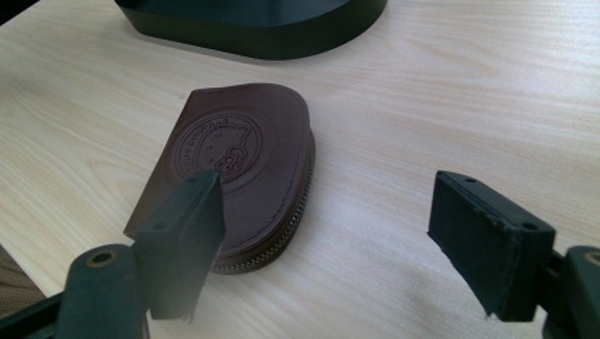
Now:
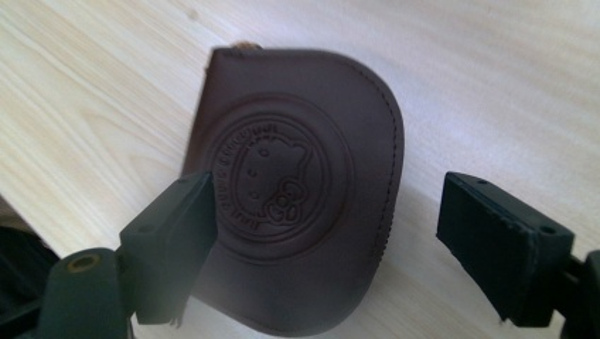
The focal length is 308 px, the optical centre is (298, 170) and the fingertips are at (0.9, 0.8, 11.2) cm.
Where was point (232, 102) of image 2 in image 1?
[198, 114]
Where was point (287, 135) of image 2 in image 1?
[235, 123]
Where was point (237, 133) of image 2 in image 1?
[200, 127]
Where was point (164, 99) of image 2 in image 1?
[153, 143]
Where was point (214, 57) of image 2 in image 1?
[191, 95]
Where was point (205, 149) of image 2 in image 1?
[176, 142]
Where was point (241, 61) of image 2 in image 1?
[207, 94]
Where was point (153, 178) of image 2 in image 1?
[133, 194]
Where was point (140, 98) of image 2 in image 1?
[135, 145]
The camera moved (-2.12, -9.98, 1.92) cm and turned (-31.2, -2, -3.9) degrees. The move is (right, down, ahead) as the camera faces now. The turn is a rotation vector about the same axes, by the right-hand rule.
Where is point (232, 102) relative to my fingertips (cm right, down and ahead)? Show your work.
Match in image 1: (198, 114)
Lens distortion: small
Corrected for the turn = (198, 114) rotated by (31.2, 2, 3.9) degrees = (192, -110)
Disparity in y = -110 − 102 = -212 px
Pixels from centre = -110 − 170 = -280 px
Depth = (focal length × move down − pixels from centre × move ahead) ÷ disparity = (308 × (-9.98) − (-280) × 1.92) ÷ (-212) = (-3073.84 − (-537.6)) ÷ (-212) = -2536.24 ÷ (-212) = 12.0 cm
Right of the camera = (x − centre x) × depth ÷ focal length = (232 − 298) × 12.0 ÷ 308 = -2.6 cm
Down from the camera = (y − centre y) × depth ÷ focal length = (102 − 170) × 12.0 ÷ 308 = -2.6 cm
From the fingertips = (right, down, depth) − fingertips = (-2.6, -2.6, 12.0) − (0.9, 0.8, 11.2) = (-3.5, -3.4, 0.8) cm
Between the fingers? no
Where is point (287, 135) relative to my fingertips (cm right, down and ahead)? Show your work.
Match in image 1: (235, 123)
Lens distortion: small
Corrected for the turn = (235, 123) rotated by (31.2, 2, 3.9) degrees = (241, -92)
Disparity in y = -92 − 135 = -227 px
Pixels from centre = -92 − 170 = -262 px
Depth = (focal length × move down − pixels from centre × move ahead) ÷ disparity = (308 × (-9.98) − (-262) × 1.92) ÷ (-227) = (-3073.84 − (-503.04)) ÷ (-227) = -2570.8 ÷ (-227) = 11.3 cm
Right of the camera = (x − centre x) × depth ÷ focal length = (287 − 298) × 11.3 ÷ 308 = -0.4 cm
Down from the camera = (y − centre y) × depth ÷ focal length = (135 − 170) × 11.3 ÷ 308 = -1.3 cm
From the fingertips = (right, down, depth) − fingertips = (-0.4, -1.3, 11.3) − (0.9, 0.8, 11.2) = (-1.3, -2.1, 0.1) cm
Between the fingers? no
